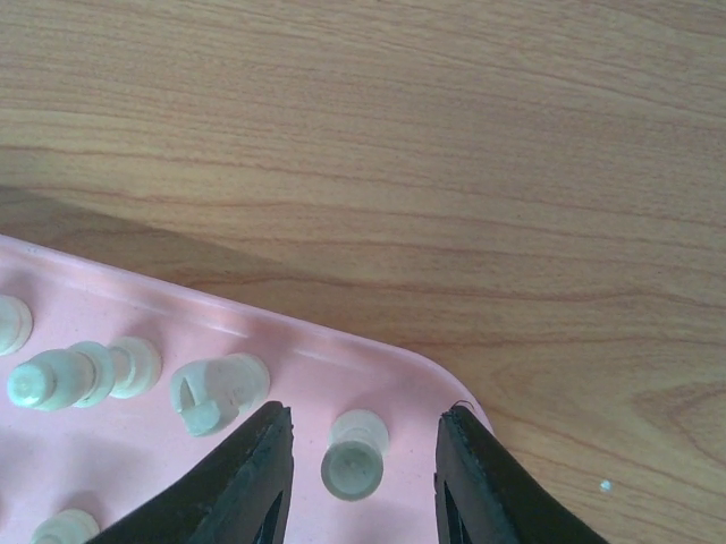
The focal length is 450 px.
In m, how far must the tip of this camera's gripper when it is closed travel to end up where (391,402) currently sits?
0.030

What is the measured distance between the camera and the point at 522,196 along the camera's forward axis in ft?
0.442

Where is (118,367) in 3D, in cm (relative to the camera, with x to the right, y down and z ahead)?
(-6.1, 2.4, 10.9)

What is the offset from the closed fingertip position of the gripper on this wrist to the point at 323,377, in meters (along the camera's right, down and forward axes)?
(-0.012, -0.004, 0.031)

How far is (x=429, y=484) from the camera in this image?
12.2cm

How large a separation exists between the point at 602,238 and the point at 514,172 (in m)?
0.033

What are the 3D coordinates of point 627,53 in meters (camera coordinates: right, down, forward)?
(0.084, -0.069, 0.140)

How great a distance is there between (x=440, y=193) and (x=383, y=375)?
0.057 metres

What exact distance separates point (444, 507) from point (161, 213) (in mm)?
114

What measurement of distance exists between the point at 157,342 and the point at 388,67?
111 mm

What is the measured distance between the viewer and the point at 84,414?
0.128 metres

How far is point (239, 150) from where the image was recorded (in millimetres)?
140

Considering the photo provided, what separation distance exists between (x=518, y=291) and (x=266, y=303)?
7.5 cm

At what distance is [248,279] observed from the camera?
134 millimetres

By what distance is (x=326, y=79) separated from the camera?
14.2cm

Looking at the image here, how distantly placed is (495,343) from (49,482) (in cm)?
13.4

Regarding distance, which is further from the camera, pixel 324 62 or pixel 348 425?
pixel 324 62

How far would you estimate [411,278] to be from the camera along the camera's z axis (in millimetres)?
133

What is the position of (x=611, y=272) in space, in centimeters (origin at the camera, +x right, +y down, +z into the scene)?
(7.4, 0.0, 13.1)

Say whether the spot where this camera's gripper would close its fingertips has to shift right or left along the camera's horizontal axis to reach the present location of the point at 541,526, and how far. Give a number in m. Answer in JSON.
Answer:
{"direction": "right", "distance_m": 0.020}

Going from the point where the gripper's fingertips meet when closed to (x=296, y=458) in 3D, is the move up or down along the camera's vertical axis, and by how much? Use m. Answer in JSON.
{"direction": "down", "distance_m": 0.019}

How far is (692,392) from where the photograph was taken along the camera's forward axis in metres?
0.125

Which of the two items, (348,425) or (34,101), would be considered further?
(34,101)

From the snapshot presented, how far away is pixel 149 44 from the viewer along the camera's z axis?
14.6cm
